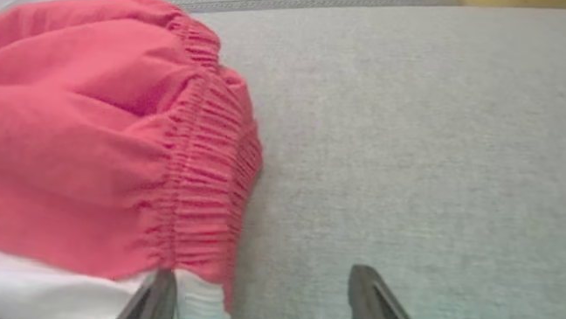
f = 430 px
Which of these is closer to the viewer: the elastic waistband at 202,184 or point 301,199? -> The elastic waistband at 202,184 sits closer.
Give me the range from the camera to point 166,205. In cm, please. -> The camera is 12.0 centimetres from point 166,205.
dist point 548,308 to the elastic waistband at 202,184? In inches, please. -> Roughly 4.3 inches.
